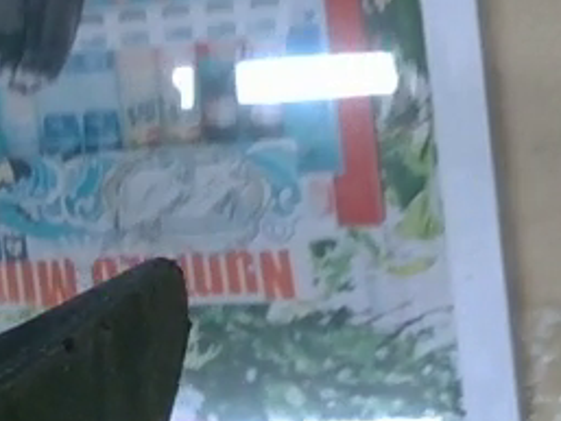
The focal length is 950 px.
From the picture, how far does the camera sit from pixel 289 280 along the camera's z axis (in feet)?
0.85

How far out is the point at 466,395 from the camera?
0.25 m

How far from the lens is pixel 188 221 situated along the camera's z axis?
26.8 centimetres

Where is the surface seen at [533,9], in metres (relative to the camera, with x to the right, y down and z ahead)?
(0.063, -0.050, 0.227)

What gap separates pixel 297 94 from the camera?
0.818 feet

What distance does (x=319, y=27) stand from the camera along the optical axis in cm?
24.4

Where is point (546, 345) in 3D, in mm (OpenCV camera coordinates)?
(69, 36, 243)

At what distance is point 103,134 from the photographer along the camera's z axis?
0.27 meters

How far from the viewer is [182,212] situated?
268 millimetres

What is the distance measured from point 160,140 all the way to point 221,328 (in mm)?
54

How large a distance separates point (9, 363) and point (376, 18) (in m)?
0.15

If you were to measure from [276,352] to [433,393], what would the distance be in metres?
0.04

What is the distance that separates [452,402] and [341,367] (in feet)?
0.10

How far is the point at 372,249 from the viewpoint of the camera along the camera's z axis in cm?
25.0

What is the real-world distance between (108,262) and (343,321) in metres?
0.07

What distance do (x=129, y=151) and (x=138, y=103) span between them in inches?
0.53

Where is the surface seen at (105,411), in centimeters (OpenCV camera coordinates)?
(-2.0, 2.4, 12.4)

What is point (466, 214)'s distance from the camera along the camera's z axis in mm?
239
